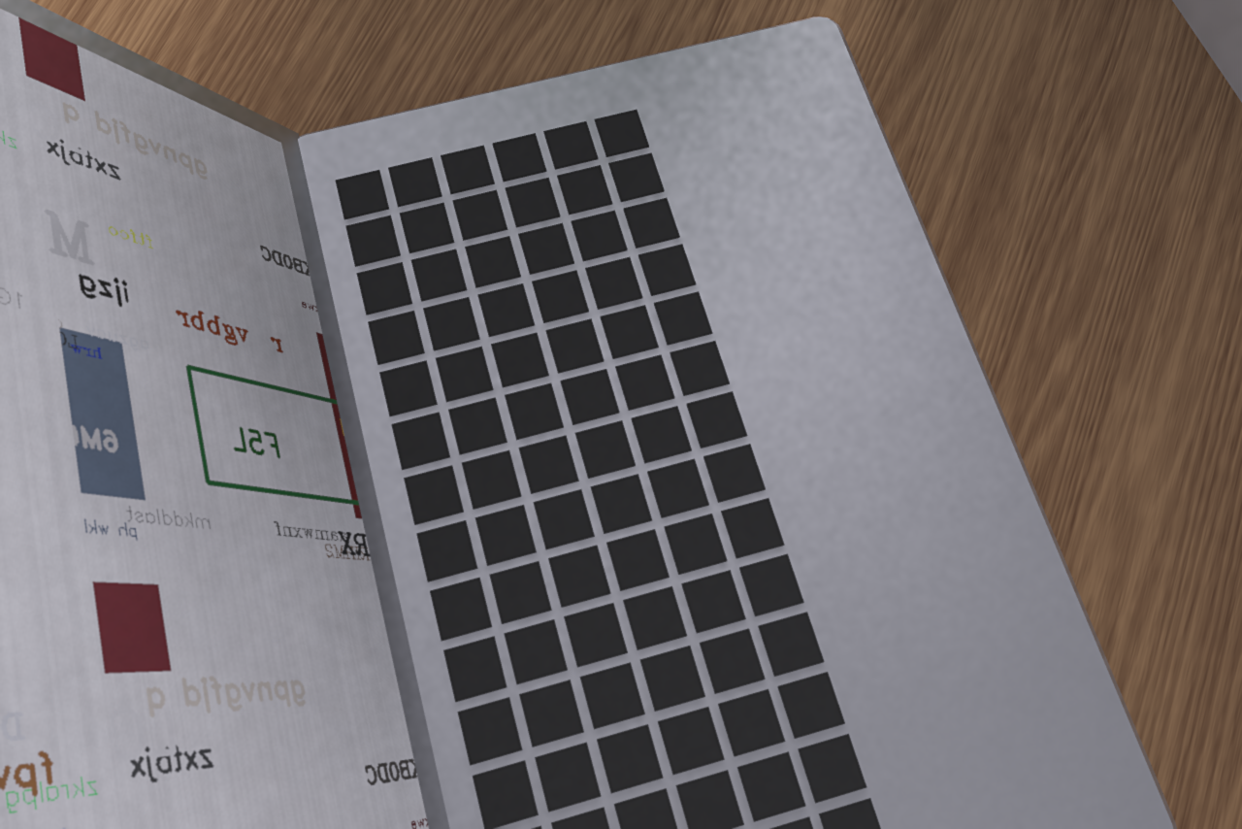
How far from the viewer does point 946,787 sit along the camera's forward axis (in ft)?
1.131

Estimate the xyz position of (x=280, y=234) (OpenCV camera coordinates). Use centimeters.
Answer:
(-11.3, -6.0, 38.6)

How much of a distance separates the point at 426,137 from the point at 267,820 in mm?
241

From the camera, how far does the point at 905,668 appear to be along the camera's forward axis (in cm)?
35.6

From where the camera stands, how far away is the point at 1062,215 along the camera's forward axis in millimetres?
425

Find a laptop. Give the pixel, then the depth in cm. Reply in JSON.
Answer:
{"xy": [514, 467], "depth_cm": 37.7}

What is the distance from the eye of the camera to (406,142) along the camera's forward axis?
1.373 feet

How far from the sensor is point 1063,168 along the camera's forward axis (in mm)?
432

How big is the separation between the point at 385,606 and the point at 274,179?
5.95 inches

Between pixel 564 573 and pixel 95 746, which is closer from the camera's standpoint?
pixel 95 746

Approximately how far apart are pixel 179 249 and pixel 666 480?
0.163m

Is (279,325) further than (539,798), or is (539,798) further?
(279,325)

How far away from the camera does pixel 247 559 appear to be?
31.4cm

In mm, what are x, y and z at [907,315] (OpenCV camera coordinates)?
(98, -34, 397)

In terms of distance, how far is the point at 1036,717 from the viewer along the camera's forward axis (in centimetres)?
35.2

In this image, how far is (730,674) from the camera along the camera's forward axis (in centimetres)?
35.4

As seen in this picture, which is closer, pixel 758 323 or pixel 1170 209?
pixel 758 323

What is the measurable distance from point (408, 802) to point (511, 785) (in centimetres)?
3.1
